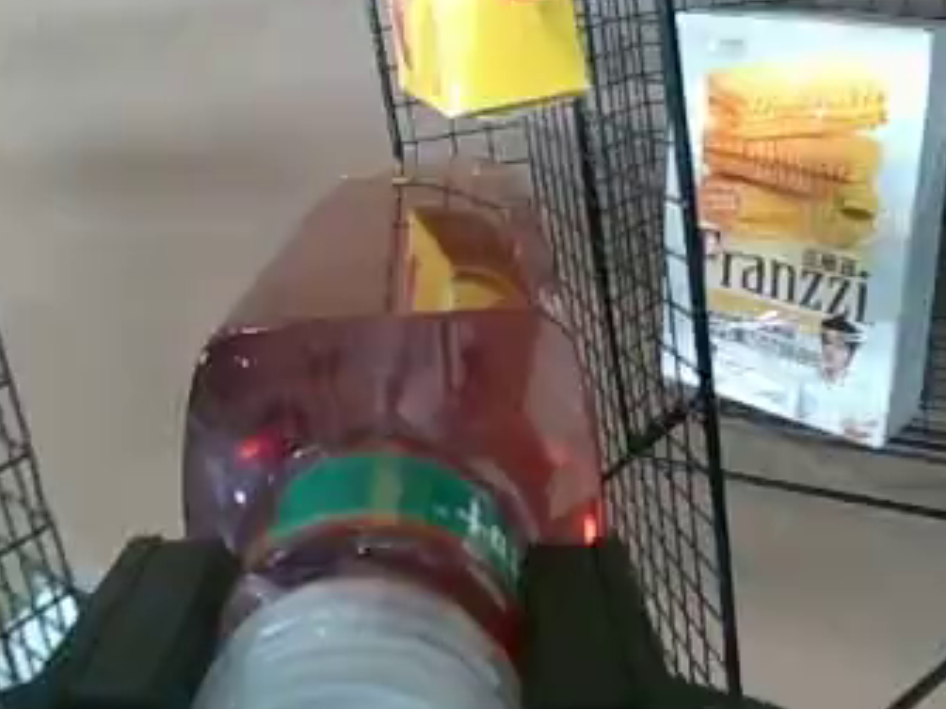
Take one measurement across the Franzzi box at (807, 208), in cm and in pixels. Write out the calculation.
Actual span ≈ 15.8 cm
Edge pixels: (793, 419), (821, 16)
Span in the image = √((821 - 793)² + (419 - 16)²) = 404 px
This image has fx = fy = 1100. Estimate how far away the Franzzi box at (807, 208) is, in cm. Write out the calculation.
Distance from the camera = focal length × actual span / span in the image = 1100 × 15.8 / 404 = 43.0 cm
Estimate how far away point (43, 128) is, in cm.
84.8
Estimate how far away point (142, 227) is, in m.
0.801
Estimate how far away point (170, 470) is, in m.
0.884
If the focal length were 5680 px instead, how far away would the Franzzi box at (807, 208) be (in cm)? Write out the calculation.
Distance from the camera = focal length × actual span / span in the image = 5680 × 15.8 / 404 = 222.1 cm
